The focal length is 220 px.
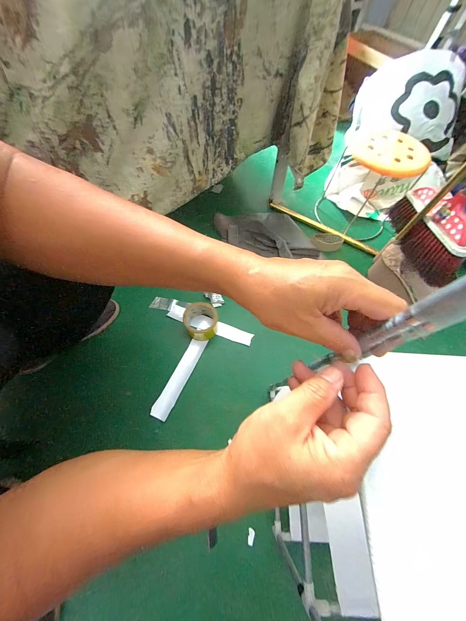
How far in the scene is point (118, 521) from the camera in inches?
6.96

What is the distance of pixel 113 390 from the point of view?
0.537 metres

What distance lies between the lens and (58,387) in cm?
51.1

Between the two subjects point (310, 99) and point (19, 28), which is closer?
point (19, 28)

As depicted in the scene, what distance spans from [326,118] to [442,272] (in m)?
0.540

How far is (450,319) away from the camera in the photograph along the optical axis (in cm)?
12.4

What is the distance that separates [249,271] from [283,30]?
1.885ft

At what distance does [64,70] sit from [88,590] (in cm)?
92.2

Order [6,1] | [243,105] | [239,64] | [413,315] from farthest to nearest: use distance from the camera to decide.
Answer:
1. [243,105]
2. [239,64]
3. [6,1]
4. [413,315]

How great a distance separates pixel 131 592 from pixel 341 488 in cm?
59.6

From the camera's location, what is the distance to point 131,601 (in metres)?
0.418

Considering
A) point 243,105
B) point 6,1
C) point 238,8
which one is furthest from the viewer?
point 243,105

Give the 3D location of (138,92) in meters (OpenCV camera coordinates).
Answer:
(-0.176, -0.406, 0.402)

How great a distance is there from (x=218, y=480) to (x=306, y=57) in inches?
29.81

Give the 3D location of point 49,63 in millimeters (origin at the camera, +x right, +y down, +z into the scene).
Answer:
(-275, -371, 324)

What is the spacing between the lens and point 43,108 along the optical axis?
0.359 m

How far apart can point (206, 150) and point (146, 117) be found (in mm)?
151

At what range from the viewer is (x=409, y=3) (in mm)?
1105

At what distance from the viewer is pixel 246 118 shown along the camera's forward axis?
545 millimetres

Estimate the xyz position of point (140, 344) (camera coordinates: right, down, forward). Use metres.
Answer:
(-0.261, 0.096, 0.609)

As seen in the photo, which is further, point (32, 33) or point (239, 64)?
point (239, 64)

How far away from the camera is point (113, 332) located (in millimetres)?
613
